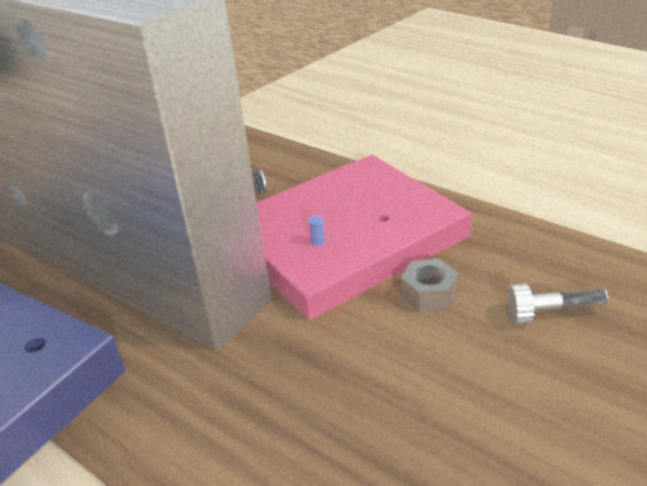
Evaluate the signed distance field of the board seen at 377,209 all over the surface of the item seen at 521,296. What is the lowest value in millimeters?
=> 42 millimeters
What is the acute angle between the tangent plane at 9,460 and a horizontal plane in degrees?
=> 90 deg
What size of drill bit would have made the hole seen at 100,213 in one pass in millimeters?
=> 19 millimeters
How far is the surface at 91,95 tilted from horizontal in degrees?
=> 90 deg
